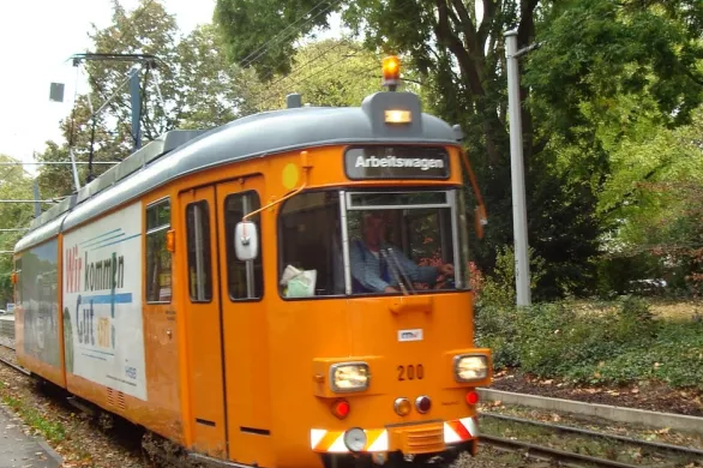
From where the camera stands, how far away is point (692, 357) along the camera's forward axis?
1501 centimetres

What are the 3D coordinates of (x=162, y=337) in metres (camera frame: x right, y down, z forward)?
(-1.80, 0.99, 9.21)

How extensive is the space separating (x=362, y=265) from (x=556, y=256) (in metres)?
18.0

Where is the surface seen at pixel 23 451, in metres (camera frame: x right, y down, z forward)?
(-4.09, 2.71, 11.97)

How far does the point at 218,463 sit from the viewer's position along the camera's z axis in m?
8.05

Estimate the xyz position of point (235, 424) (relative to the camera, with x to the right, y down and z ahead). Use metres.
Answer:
(-0.95, 1.56, 7.89)

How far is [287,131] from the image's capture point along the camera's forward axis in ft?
25.1

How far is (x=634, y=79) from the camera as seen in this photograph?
1881 centimetres

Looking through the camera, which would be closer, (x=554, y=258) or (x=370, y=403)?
(x=370, y=403)

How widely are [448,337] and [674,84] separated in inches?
505

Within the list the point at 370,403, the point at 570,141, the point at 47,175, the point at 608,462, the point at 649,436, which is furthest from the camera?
the point at 47,175

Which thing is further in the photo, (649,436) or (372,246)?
(649,436)

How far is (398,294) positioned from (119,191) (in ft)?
15.3

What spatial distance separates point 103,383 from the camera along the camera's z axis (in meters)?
12.0

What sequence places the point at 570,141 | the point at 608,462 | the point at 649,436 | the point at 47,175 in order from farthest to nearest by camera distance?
1. the point at 47,175
2. the point at 570,141
3. the point at 649,436
4. the point at 608,462

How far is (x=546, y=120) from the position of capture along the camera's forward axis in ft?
66.3

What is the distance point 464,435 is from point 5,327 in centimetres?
4339

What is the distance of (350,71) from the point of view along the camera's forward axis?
36697 mm

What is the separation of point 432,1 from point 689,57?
748cm

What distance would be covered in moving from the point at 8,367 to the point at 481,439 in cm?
2047

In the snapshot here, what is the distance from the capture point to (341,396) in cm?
708

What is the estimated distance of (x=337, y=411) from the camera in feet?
23.2

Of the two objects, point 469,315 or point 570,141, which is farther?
point 570,141
